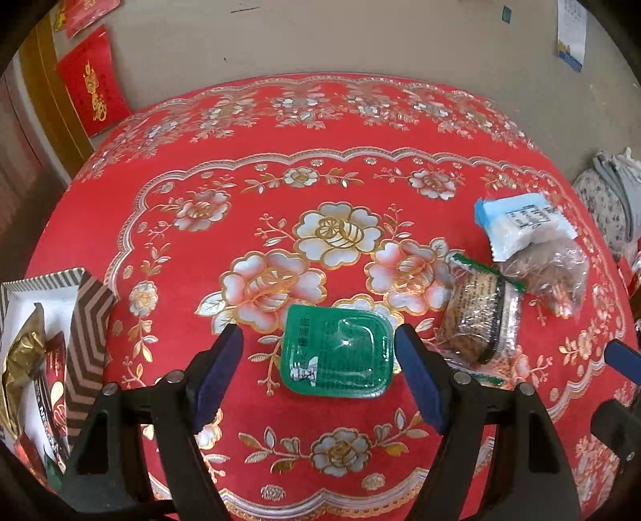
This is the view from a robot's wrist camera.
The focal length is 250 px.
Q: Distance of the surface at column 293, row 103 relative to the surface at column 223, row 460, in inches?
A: about 14.6 in
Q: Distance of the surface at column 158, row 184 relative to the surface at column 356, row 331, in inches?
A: about 8.8 in
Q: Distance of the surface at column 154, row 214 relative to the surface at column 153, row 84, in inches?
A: about 15.9 in
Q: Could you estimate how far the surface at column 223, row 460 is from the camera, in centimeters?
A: about 9.1 cm
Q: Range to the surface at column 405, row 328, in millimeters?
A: about 102 mm
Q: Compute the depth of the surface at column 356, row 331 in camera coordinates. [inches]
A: about 4.4 in
